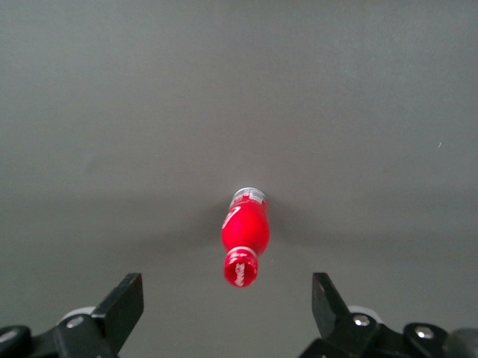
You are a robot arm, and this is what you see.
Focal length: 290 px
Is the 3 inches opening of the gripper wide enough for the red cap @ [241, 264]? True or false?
True.
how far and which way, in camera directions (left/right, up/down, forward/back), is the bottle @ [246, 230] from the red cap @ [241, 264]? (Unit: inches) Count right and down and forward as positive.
0.2, -0.9, 1.6
